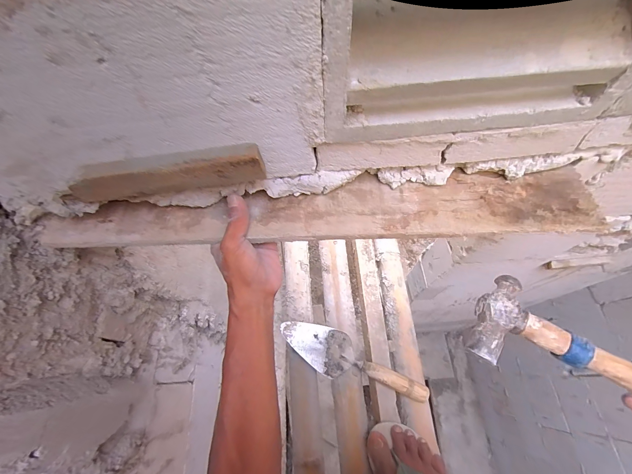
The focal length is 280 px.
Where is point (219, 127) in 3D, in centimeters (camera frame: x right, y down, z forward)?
(-9.5, -10.8, 27.4)

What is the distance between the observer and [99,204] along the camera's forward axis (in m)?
0.350

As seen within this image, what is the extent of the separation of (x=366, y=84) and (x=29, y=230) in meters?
0.475

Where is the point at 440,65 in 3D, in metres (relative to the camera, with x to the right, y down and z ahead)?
(0.112, -0.155, 0.250)

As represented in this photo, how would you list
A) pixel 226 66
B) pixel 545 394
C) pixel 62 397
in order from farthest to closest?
1. pixel 545 394
2. pixel 62 397
3. pixel 226 66

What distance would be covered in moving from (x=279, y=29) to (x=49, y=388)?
0.535 metres

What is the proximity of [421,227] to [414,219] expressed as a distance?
0.013m

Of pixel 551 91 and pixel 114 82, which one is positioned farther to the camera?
pixel 551 91

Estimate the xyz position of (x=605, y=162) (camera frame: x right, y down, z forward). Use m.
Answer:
(0.381, -0.098, 0.366)

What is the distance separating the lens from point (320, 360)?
0.539 m

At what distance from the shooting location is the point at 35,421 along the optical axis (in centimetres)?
35.2

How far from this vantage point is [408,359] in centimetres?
55.1

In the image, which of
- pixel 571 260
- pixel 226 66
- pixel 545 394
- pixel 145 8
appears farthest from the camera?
pixel 545 394

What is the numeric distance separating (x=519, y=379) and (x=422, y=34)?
1.795 meters

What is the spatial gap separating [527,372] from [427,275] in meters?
1.049

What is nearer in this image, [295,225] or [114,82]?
[114,82]

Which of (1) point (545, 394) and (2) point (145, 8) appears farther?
(1) point (545, 394)

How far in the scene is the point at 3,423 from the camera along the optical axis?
0.321 metres

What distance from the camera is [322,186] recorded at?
358 mm

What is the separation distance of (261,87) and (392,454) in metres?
0.574

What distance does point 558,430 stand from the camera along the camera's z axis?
3.949 feet

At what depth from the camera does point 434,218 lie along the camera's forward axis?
353 mm

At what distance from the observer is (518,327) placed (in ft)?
0.966
